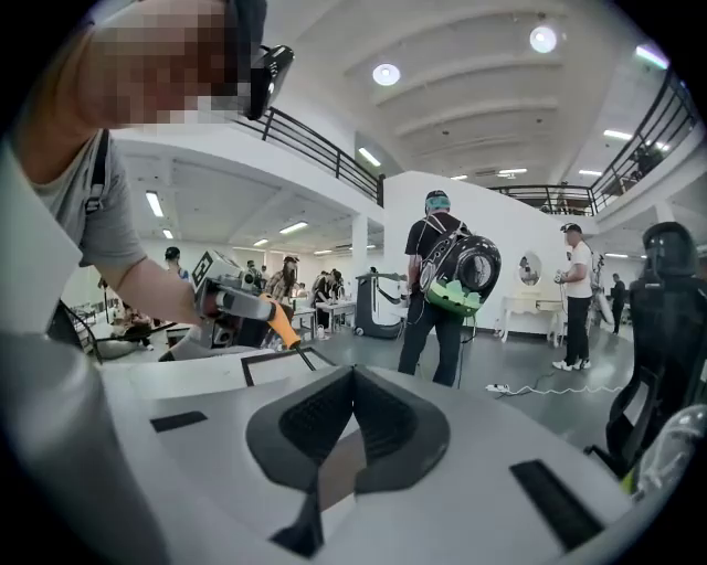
What is the depth value of the point at column 229, row 181? Roughly is fine.
approximately 2.2 m
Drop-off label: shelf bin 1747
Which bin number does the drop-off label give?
The label gives shelf bin 1747.
Depth-wise, which is further back, the spot at column 282, row 328 or the point at column 376, row 351?
the point at column 376, row 351
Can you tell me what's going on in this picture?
A fisheye view past a dark two-fingered gripper shows a bright, white, two-level hall where several people stand around tables and equipment, including one with a large pack on their back and one close by holding a device with an orange part.
How far off is the point at column 388, row 244 from whoever took this picture? Roughly is fine.
approximately 4.0 m
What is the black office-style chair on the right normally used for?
It is normally used for sitting on, often while working at a desk.
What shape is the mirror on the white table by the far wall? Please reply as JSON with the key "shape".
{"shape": "oval"}
Given the point at column 343, row 352 and the point at column 449, row 180, return the one closer to the camera.
the point at column 343, row 352
